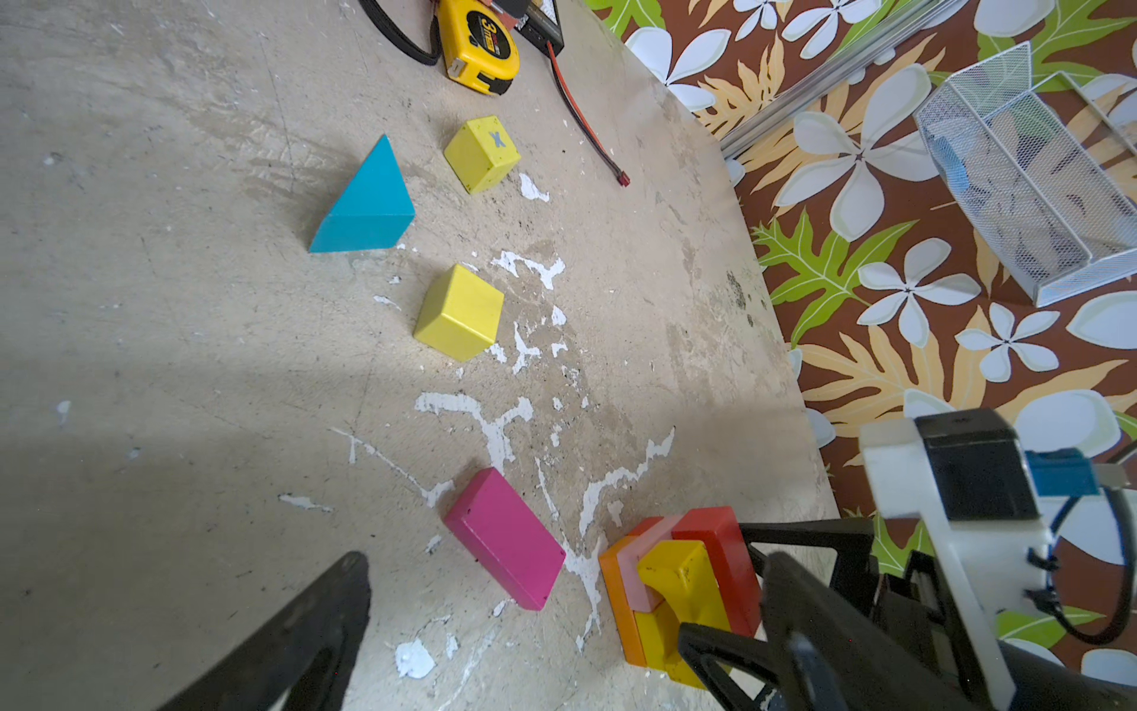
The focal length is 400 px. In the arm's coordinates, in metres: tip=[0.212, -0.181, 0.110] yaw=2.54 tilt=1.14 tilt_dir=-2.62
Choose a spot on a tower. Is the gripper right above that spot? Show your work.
Tower: pixel (677, 585)
Where the gripper would land: (384, 583)
Gap right in the picture ≈ 0.128 m
Gap up in the picture ≈ -0.003 m
Picture right, in the arm's axes = (cos(yaw), sin(yaw)) = (cos(2.54), sin(2.54)) = (-0.824, 0.566)
Picture up, in the arm's axes = (-sin(yaw), cos(yaw)) = (-0.566, -0.824)
Move = gap right × picture right + gap up × picture up = 0.128 × (-0.824, 0.566) + (-0.003) × (-0.566, -0.824) = (-0.104, 0.075) m
Goal = tip + move = (0.212, -0.181) + (-0.104, 0.075) = (0.108, -0.106) m
Length of the move = √((-0.104)² + 0.075²) = 0.128 m
Lined up (within 0.02 m)? 0.128 ≥ 0.02, so no
